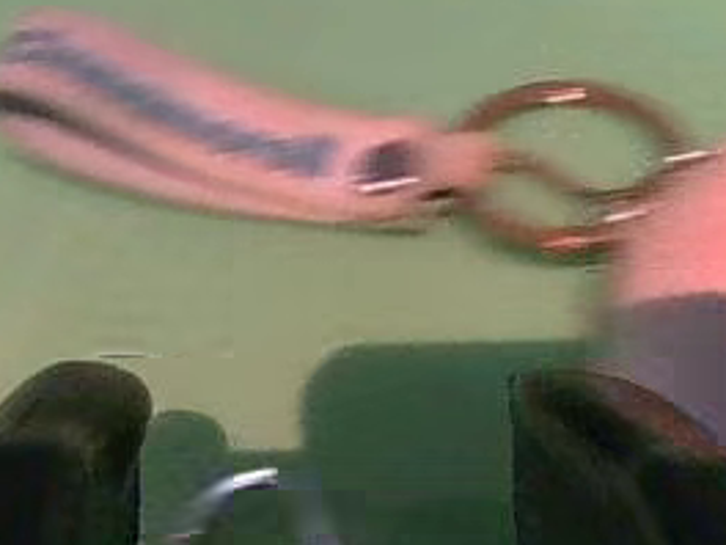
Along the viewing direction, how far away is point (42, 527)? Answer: 2.7 inches
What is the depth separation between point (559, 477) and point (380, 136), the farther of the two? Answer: 2.2 inches
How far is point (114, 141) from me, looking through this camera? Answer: 6.2 inches
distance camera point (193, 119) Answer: 6.1 inches
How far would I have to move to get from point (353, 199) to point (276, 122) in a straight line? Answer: 0.7 inches
